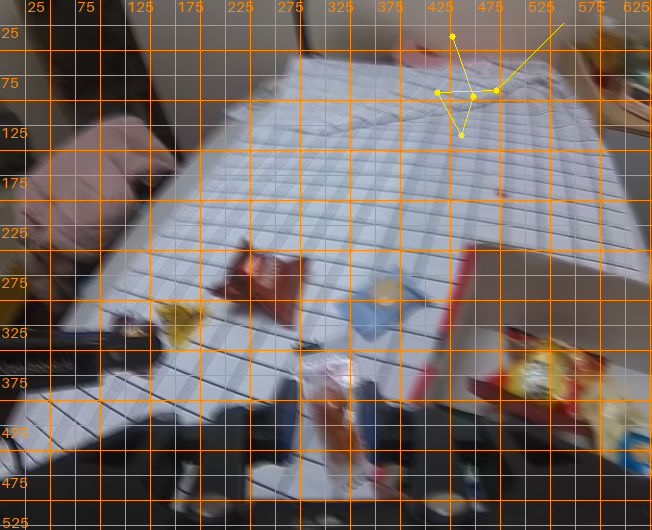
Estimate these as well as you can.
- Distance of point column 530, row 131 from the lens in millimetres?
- I'd say 634mm.
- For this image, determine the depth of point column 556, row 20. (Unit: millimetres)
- I'd say 739mm.
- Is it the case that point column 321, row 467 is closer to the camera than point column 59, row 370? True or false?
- False
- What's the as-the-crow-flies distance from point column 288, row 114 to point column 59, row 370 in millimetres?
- ~774mm
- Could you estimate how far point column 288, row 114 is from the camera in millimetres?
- Looks like 811mm.
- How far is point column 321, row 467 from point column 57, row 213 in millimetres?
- The distance is about 1044mm.
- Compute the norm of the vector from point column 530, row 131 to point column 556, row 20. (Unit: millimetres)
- ~436mm
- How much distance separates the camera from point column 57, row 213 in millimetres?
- About 952mm from the camera.
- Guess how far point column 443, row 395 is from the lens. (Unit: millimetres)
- Point column 443, row 395 sits about 341mm away.
